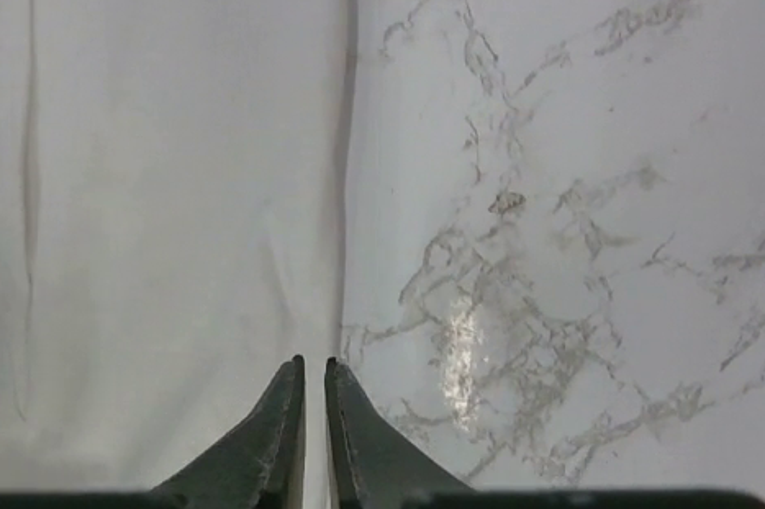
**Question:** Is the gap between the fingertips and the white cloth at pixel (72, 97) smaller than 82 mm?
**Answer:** No

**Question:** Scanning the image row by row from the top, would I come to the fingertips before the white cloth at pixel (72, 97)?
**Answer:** No

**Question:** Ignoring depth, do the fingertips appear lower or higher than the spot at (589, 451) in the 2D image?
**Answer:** Higher

